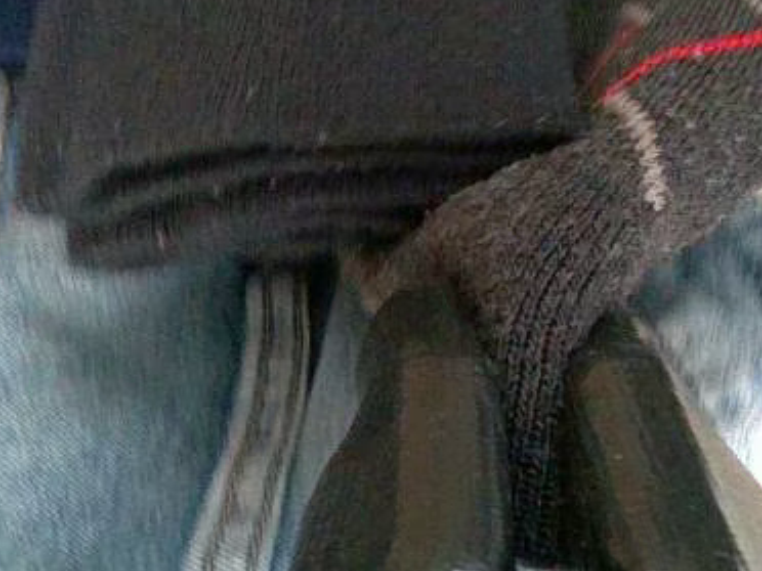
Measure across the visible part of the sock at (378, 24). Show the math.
True size: about 7.3 cm
Edges: (38, 26), (567, 23)
Size in pixels = sqrt((567 - 38)^2 + (26 - 23)^2) = 529 px
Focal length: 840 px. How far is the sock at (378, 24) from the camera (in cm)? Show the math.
Distance = focal length * true size / size in pixels = 840 * 7.3 / 529 = 11.6 cm
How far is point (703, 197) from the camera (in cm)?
9.2
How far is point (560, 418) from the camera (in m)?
0.074
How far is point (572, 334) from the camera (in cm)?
7.8
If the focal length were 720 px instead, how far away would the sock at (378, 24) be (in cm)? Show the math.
Distance = focal length * true size / size in pixels = 720 * 7.3 / 529 = 9.9 cm
